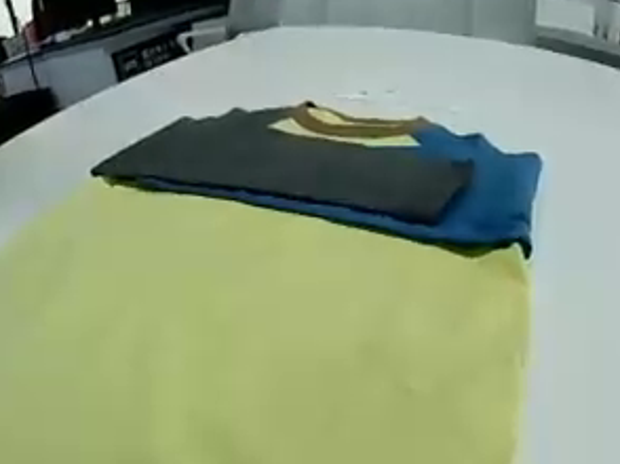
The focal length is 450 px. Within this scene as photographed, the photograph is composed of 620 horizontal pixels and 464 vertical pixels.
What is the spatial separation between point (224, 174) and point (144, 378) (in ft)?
0.61

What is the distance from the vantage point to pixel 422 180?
30.8 centimetres

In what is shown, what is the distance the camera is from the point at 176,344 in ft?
0.65

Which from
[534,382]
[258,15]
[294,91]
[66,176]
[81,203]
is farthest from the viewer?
[258,15]

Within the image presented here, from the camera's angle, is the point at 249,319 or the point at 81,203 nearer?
the point at 249,319

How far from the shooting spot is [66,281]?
246mm

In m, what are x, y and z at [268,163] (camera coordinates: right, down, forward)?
(-0.032, -0.054, 0.346)

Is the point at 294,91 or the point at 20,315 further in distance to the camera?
the point at 294,91

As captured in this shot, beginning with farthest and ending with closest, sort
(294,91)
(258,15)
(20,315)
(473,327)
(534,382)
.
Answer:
1. (258,15)
2. (294,91)
3. (20,315)
4. (473,327)
5. (534,382)

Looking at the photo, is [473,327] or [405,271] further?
[405,271]

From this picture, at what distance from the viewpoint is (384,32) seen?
957 mm

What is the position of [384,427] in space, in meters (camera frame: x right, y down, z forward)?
(0.030, 0.073, 0.156)

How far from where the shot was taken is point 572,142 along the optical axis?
0.39 meters

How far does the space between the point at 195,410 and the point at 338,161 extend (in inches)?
8.92

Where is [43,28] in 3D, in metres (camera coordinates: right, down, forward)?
(-1.665, -1.395, 2.293)

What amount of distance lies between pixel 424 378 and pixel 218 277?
0.12 m

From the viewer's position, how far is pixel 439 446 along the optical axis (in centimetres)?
14.6

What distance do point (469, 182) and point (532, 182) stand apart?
1.89 inches

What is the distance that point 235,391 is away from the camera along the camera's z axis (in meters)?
0.17

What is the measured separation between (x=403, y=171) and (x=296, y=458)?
0.746 ft

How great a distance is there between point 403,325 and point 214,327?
90 millimetres

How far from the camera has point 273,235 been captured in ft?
0.88

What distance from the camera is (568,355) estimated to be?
0.18 meters
